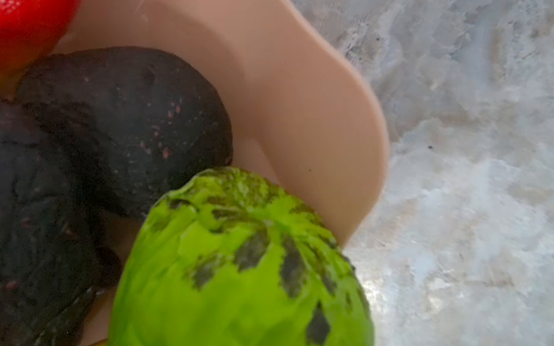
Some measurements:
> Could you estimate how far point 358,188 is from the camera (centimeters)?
11.6 centimeters from the camera.
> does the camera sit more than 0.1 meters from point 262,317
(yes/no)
No
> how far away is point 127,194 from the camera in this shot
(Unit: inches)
It's 4.8 inches away.
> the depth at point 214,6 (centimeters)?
Roughly 13.2 centimeters.
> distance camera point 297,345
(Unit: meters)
Around 0.083 meters.
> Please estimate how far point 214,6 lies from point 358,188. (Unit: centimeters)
They're about 7.2 centimeters apart.
